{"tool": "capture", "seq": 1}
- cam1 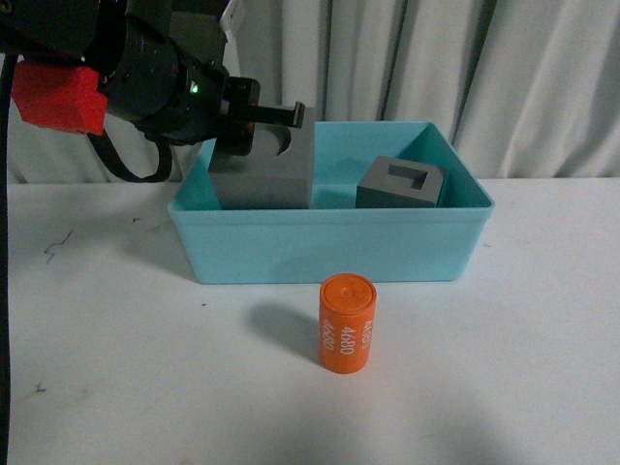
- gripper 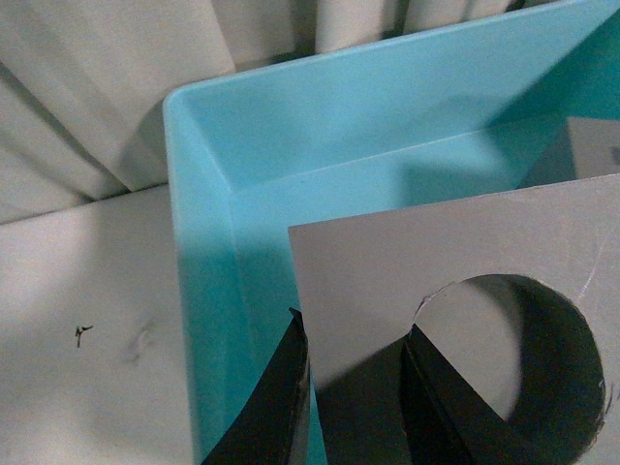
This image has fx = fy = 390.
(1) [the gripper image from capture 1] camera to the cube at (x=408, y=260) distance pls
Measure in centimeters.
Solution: 9.1 cm
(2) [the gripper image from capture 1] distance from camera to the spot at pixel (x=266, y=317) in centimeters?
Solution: 25.3 cm
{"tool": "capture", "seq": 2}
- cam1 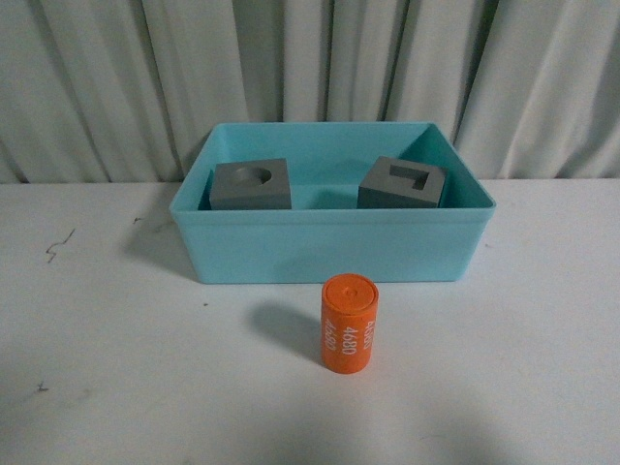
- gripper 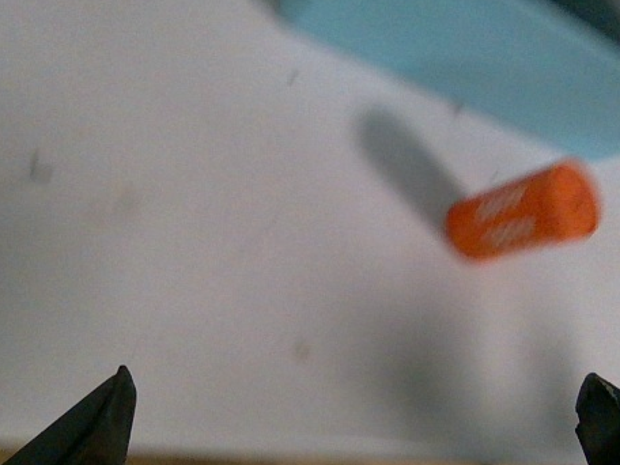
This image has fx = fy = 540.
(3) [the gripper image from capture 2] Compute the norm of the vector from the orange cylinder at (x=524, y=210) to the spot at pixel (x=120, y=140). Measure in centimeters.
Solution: 22.0 cm
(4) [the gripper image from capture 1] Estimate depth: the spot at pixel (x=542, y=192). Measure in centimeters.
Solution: 9.6 cm
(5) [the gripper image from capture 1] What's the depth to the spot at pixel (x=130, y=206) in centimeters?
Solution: 31.4 cm
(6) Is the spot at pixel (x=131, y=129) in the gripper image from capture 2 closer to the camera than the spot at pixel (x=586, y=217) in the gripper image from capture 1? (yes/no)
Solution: no
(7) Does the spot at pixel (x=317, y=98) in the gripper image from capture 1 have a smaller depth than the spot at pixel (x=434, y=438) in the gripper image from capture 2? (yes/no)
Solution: yes
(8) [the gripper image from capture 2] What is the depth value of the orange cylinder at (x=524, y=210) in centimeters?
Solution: 31.0 cm
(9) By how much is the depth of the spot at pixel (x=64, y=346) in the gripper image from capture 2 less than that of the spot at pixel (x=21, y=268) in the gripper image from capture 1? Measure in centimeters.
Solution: 6.8 cm
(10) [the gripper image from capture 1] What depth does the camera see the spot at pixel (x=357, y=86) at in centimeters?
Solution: 24.7 cm
